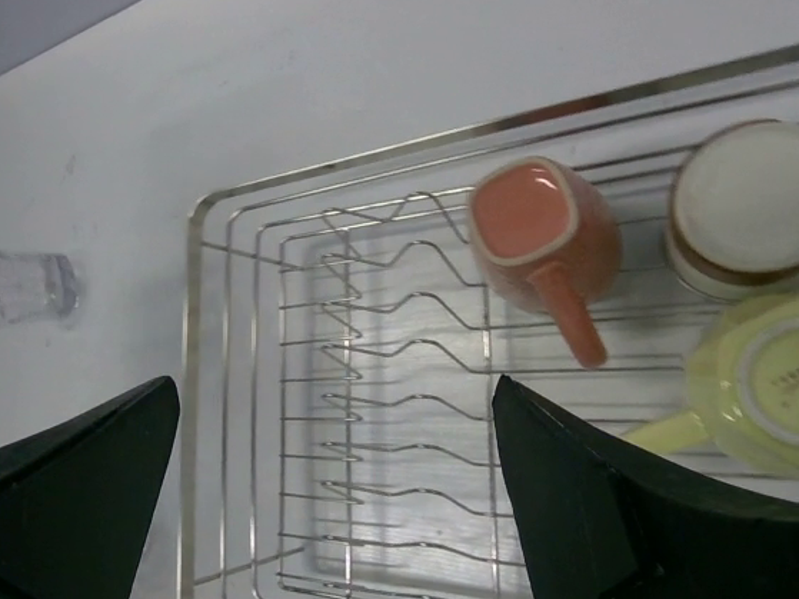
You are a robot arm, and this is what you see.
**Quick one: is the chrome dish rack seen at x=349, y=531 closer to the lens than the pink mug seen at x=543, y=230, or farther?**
farther

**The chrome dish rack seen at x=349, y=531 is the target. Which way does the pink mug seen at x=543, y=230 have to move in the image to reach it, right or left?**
left

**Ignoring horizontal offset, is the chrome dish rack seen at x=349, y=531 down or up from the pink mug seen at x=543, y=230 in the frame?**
down

